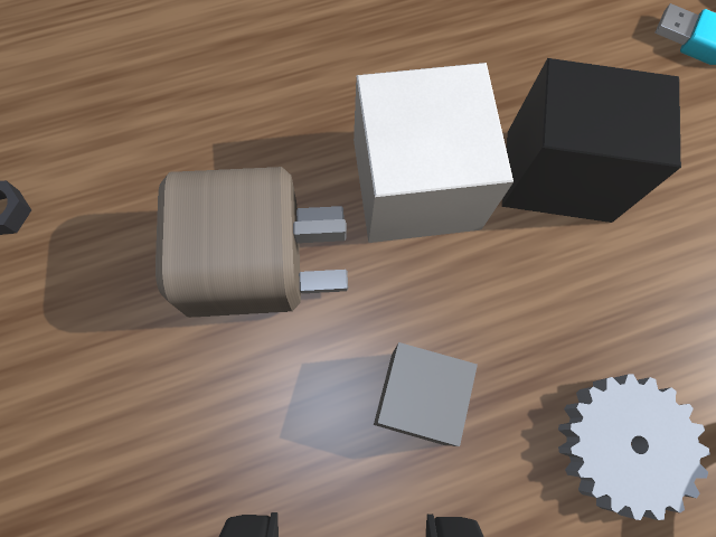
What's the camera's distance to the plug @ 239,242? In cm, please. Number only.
16

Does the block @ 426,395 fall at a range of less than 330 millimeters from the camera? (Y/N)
Y

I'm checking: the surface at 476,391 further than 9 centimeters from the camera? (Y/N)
Y

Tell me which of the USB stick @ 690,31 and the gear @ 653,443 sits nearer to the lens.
gear

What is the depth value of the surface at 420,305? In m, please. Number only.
0.19

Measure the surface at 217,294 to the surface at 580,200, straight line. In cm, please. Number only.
12

